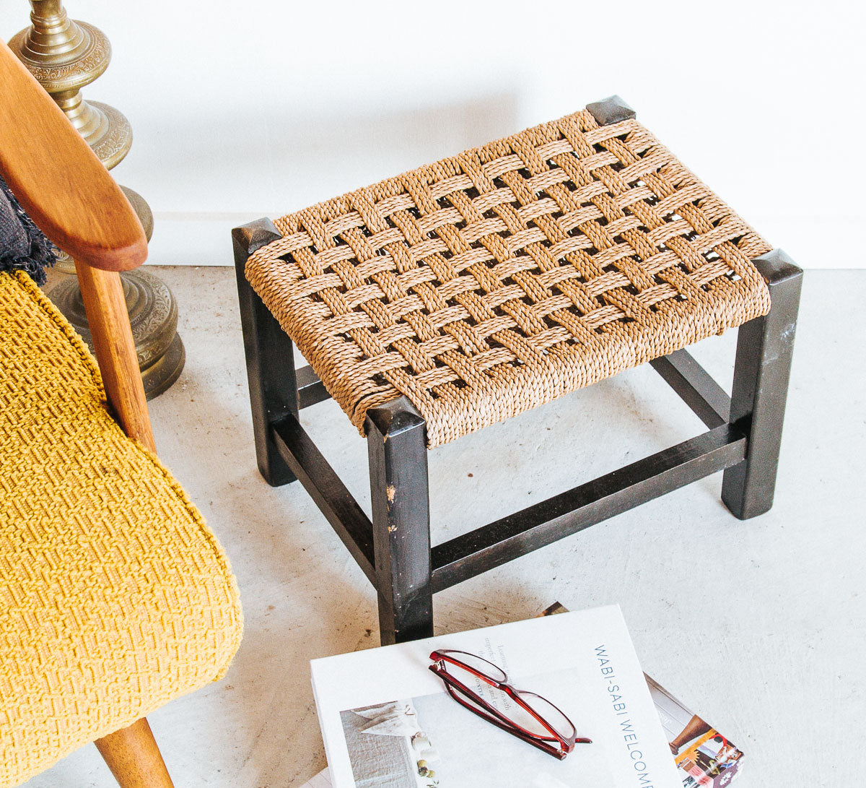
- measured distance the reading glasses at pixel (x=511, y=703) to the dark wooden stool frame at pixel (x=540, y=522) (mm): 142
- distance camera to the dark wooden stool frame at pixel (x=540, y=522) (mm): 1176
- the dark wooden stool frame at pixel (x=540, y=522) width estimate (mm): 403
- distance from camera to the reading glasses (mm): 1114
